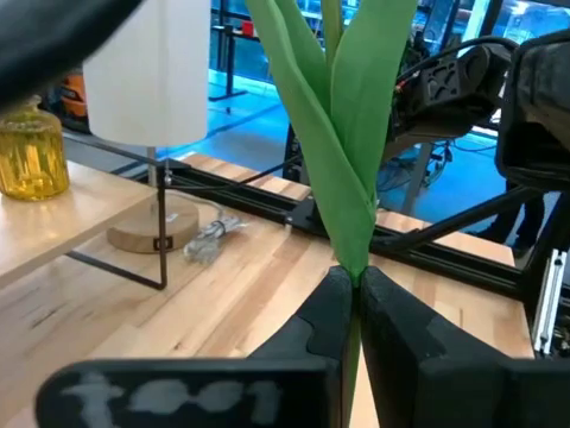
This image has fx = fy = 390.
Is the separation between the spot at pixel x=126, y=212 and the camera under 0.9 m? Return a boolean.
True
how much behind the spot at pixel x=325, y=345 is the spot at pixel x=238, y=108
~4.253 m
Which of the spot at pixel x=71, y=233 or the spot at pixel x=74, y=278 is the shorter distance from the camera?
The spot at pixel x=71, y=233
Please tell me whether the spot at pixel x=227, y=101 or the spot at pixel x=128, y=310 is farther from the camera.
The spot at pixel x=227, y=101
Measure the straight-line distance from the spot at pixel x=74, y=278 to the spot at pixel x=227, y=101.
~4.244 m
